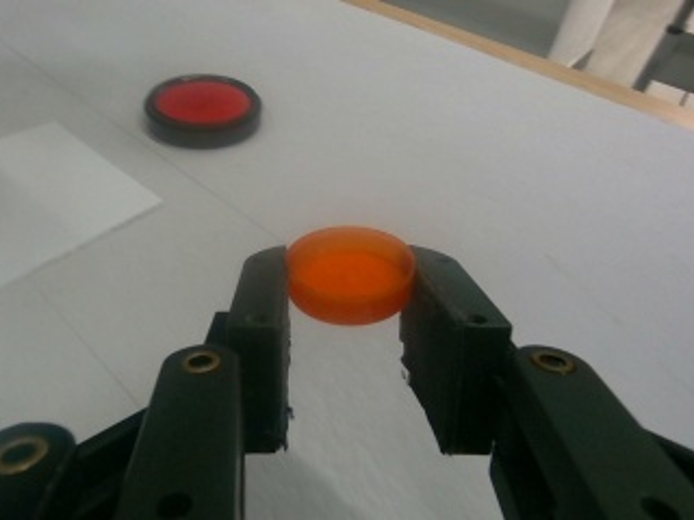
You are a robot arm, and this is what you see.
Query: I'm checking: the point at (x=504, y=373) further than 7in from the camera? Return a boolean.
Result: false
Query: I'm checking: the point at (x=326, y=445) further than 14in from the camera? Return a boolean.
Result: false
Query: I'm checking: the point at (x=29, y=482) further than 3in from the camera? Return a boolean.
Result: false
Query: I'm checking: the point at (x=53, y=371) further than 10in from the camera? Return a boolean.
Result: false
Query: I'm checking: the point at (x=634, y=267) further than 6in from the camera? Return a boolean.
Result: true
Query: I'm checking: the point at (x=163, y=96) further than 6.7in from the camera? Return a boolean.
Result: true
